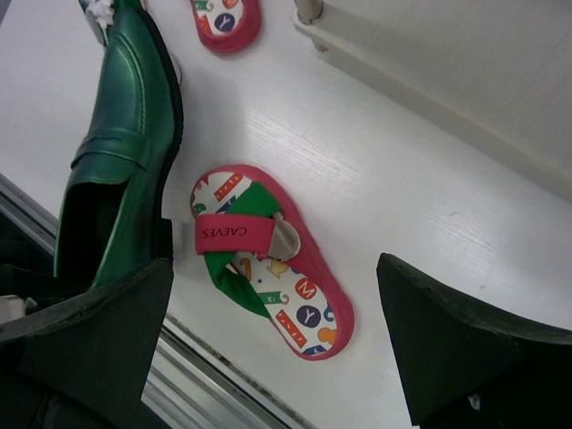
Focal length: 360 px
<question>In terms of distance to the camera, which is greater: the spot at [273, 292] or the spot at [105, 159]?</question>
<answer>The spot at [273, 292].</answer>
<question>In terms of distance to the camera, which is greater: the spot at [502, 97] or the spot at [48, 317]?</question>
<answer>The spot at [502, 97].</answer>
<question>In terms of distance to the camera, which is greater: the spot at [109, 65] or the spot at [340, 364]?</question>
<answer>The spot at [340, 364].</answer>
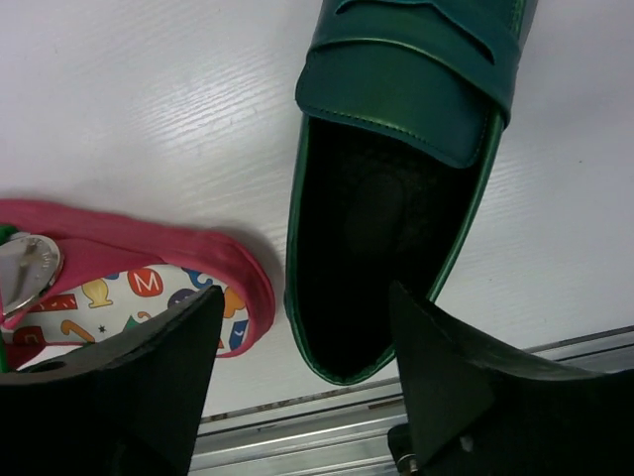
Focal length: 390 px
<question>In terms of distance to the camera, which is greater: the spot at [379, 243] or the spot at [175, 454]?</question>
<answer>The spot at [379, 243].</answer>
<question>In terms of distance to the camera, which is greater: the spot at [185, 17] or the spot at [68, 175]?</question>
<answer>The spot at [68, 175].</answer>
